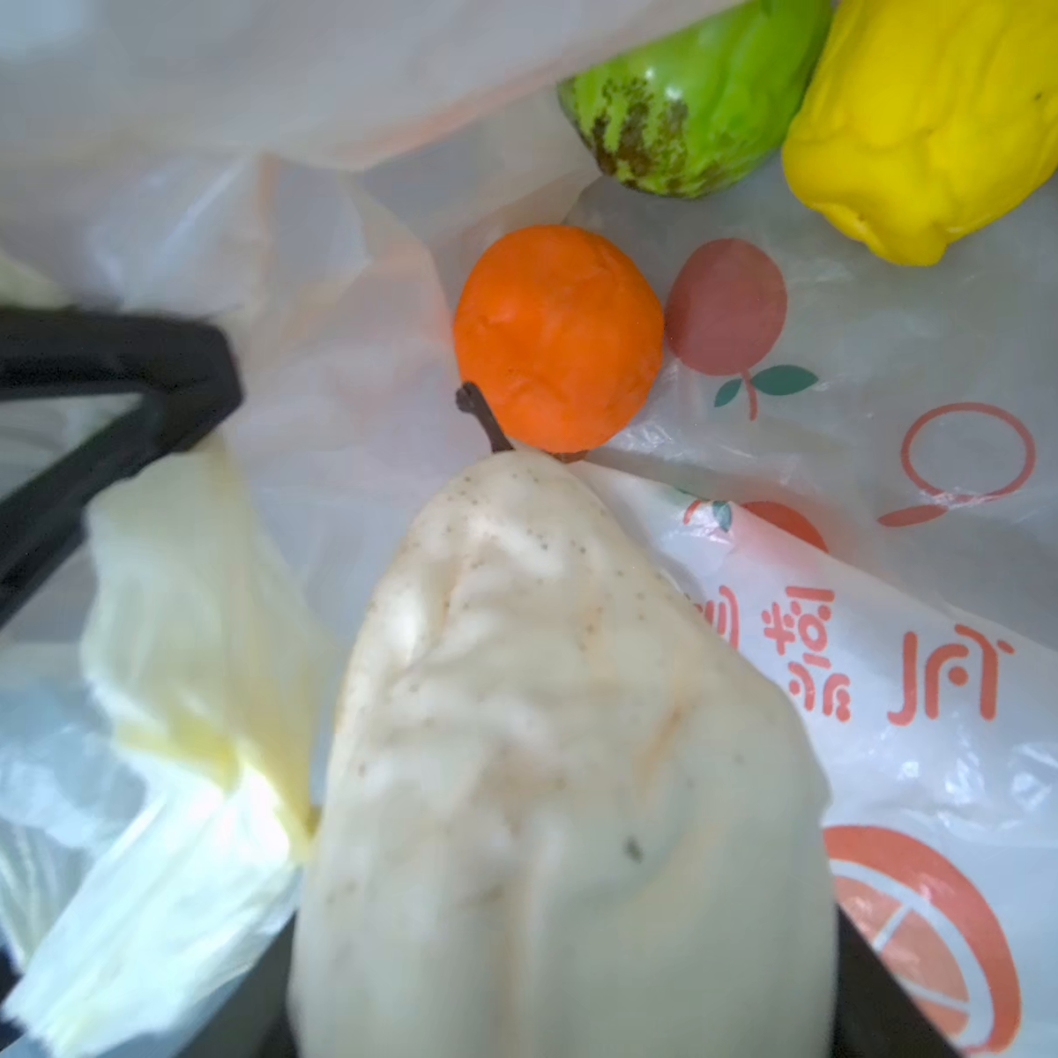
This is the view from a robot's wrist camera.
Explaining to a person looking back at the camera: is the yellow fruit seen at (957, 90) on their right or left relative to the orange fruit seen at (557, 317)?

left

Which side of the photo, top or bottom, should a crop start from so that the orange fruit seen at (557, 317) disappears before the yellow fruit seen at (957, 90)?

bottom

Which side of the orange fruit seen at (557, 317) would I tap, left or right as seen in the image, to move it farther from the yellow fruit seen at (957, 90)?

right

